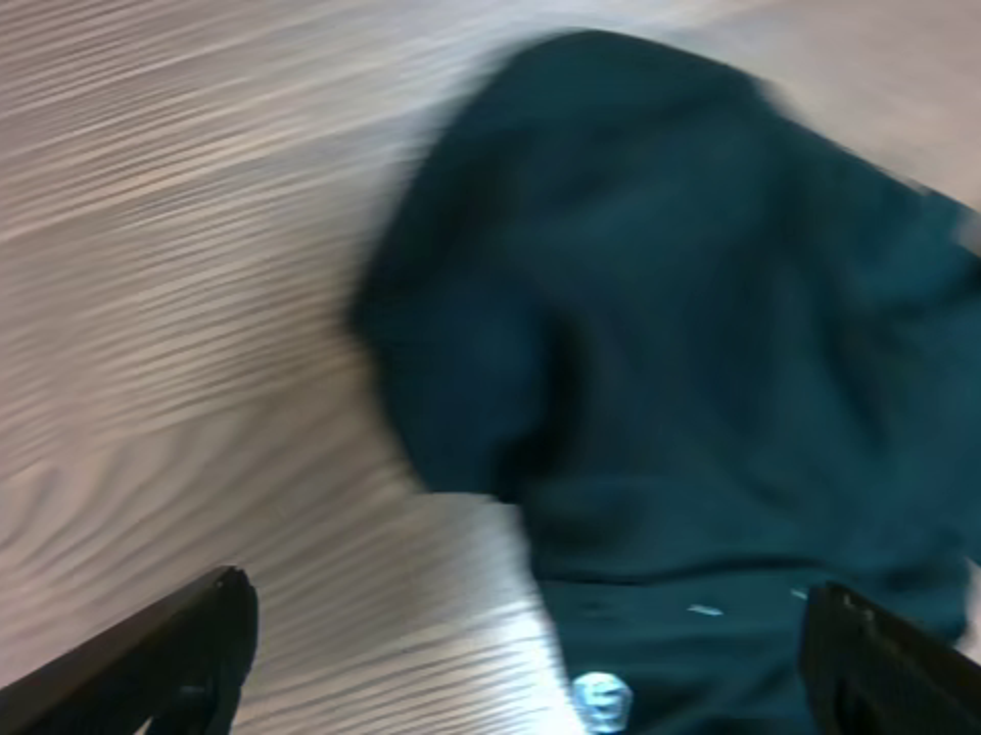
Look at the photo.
Check the distance from my fingertips to the cloth @ (779, 401).
(A) 20.8 cm
(B) 12.1 cm

A

